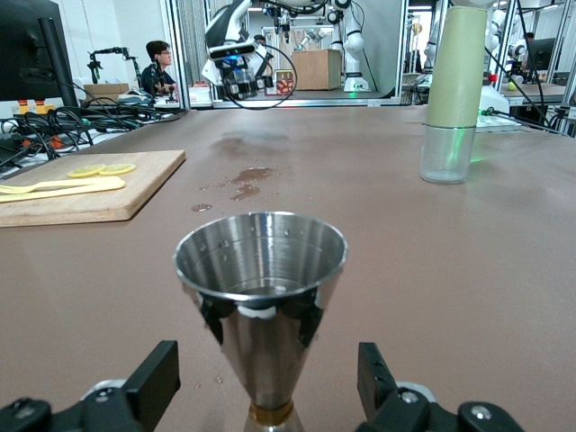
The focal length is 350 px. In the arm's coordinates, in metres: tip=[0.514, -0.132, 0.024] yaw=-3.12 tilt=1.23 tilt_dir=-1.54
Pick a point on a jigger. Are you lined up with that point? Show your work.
Jigger: pixel (260, 279)
Where the gripper would land if lowered straight down: (274, 408)
Error right in the image ≈ 0.003 m
Error up in the image ≈ -0.029 m, after correcting for the viewing angle (in raw pixels, the point is above the landing spot)
Image right, in the arm's axes = (cos(yaw), sin(yaw)) = (cos(-3.12), sin(-3.12)) = (-1.000, -0.022)
Image up, in the arm's axes = (-sin(yaw), cos(yaw)) = (0.022, -1.000)
Move = error right × image right + error up × image up = 0.003 × (-1.000, -0.022) + (-0.029) × (0.022, -1.000) = (-0.004, 0.029) m
New position = tip + move = (0.514, -0.132) + (-0.004, 0.029) = (0.510, -0.103) m
Length of the move = √((-0.004)² + 0.029²) = 0.029 m
Lined up (within 0.02 m)? 0.029 ≥ 0.02, so no
